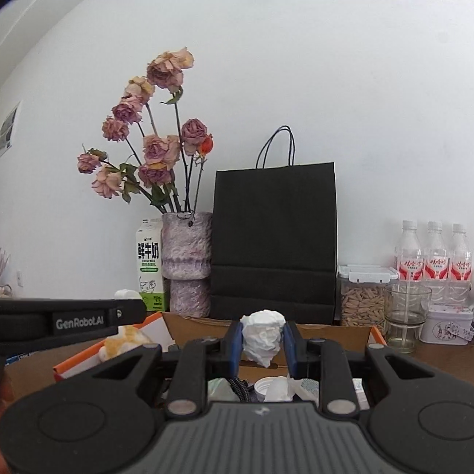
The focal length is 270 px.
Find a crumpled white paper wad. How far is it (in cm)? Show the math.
Position in the image: (262, 334)
Endpoints: (255, 361), (265, 309)
Size in the image = sqrt((265 - 255)^2 + (361 - 309)^2) = 53 px
True size: about 2.9 cm
Depth = focal length * true size / size in the image = 270 * 2.9 / 53 = 14.8 cm
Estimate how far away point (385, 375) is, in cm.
6.7
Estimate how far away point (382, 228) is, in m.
0.548
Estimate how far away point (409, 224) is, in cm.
49.4
